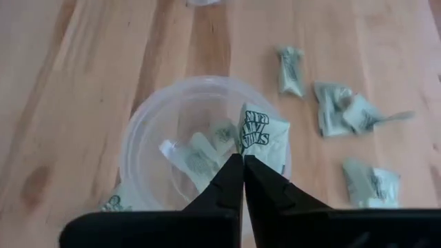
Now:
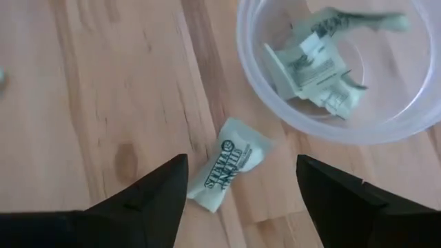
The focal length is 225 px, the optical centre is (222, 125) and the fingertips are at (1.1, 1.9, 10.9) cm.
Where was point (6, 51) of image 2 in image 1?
out of view
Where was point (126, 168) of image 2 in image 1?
[34, 187]
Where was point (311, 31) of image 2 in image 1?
[215, 133]
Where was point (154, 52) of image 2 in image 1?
[102, 104]
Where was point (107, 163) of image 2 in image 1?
[21, 177]
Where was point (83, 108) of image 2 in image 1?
[28, 127]
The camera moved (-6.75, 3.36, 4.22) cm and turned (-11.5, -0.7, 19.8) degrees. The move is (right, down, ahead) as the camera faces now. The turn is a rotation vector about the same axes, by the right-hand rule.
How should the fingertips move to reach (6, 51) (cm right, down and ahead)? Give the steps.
In image 1: out of view, so can't triangulate
Estimated depth ≈ 17.6 cm
Right of the camera ≈ -17.1 cm
Down from the camera ≈ -5.9 cm
From the fingertips = (right, down, depth) − fingertips = (-17.1, -5.9, 17.6) − (1.1, 1.9, 10.9) = (-18.2, -7.8, 6.7) cm
Between the fingers? no
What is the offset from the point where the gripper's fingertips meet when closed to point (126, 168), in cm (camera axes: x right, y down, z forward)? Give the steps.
In image 1: (34, 187)
Lens distortion: small
Corrected for the turn = (34, 187) rotated by (11.5, 0.7, -19.8) degrees = (72, 196)
Shift in x = 72 − 126 = -54 px
Pixels from centre = 72 − 222 = -150 px
Depth = (focal length × move right − pixels from centre × move ahead) ÷ shift = (225 × (-6.75) − (-150) × 4.22) ÷ (-54) = (-1518.75 − (-633)) ÷ (-54) = -885.75 ÷ (-54) = 16.4 cm
Right of the camera = (x − centre x) × depth ÷ focal length = (126 − 222) × 16.4 ÷ 225 = -7.0 cm
Down from the camera = (y − centre y) × depth ÷ focal length = (168 − 125) × 16.4 ÷ 225 = 3.1 cm
From the fingertips = (right, down, depth) − fingertips = (-7.0, 3.1, 16.4) − (1.1, 1.9, 10.9) = (-8.1, 1.2, 5.5) cm
Between the fingers? no
